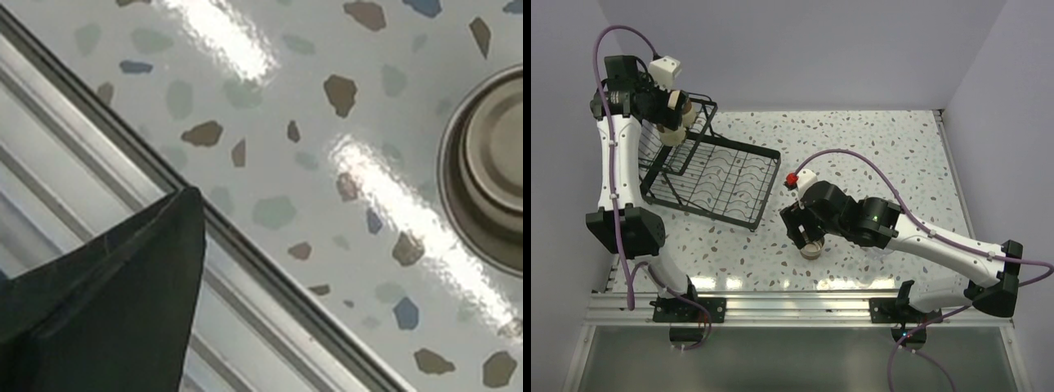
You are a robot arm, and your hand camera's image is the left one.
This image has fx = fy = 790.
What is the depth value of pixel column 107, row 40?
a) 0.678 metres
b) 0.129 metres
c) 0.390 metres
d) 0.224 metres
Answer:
c)
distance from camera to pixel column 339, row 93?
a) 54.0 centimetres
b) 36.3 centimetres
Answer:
b)
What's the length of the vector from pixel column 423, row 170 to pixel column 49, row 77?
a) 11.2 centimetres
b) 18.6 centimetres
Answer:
b)
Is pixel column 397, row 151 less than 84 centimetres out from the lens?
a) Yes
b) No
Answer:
a)
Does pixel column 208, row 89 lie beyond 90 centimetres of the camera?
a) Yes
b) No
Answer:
b)
